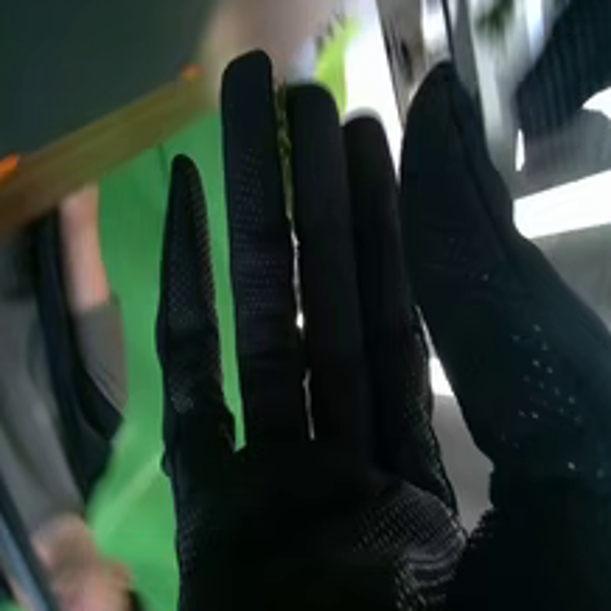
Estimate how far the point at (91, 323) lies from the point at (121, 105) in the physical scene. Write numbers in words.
fifty-seven centimetres
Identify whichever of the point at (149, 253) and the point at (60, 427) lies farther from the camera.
the point at (149, 253)
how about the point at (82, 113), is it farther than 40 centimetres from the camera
no
